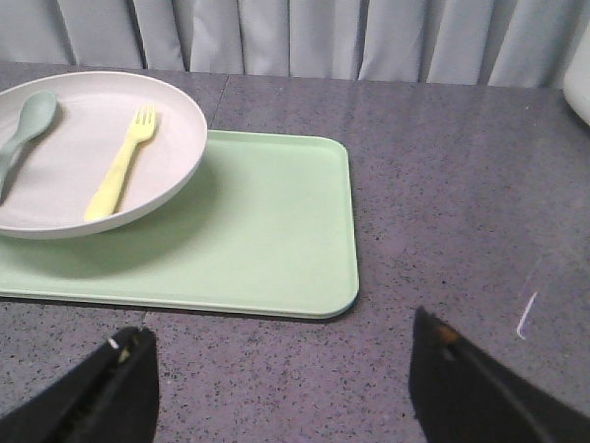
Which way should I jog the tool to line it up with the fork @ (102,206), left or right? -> Hmm, left.
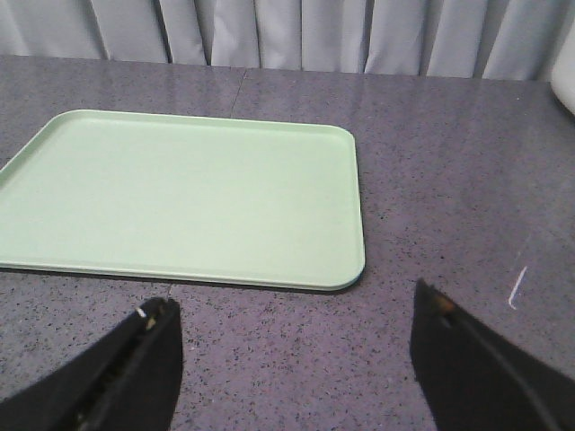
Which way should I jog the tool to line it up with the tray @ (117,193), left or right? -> Hmm, left.
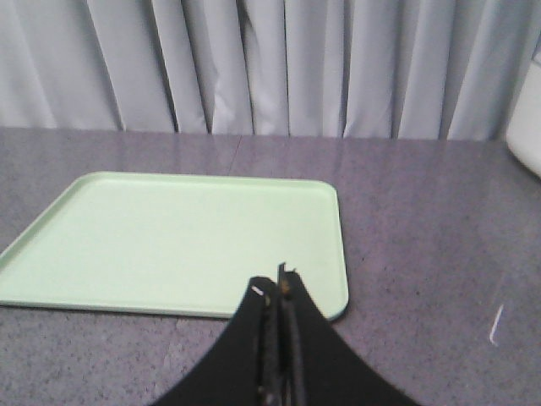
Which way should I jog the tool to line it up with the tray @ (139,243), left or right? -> Hmm, left.
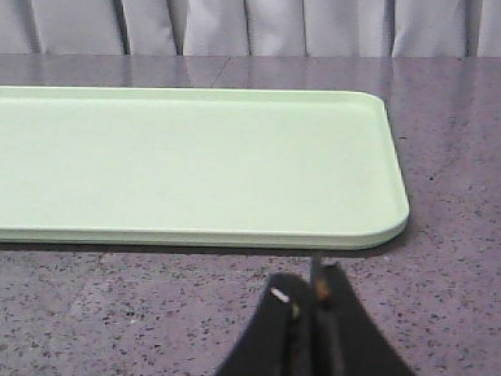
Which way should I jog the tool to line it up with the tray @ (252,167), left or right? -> Hmm, left.
